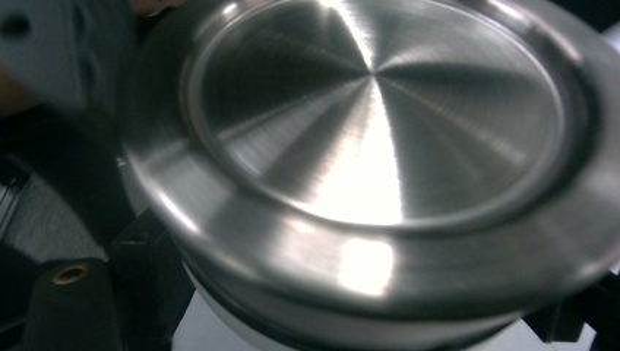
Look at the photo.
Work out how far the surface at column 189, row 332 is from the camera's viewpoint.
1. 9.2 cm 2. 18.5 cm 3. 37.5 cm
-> 2
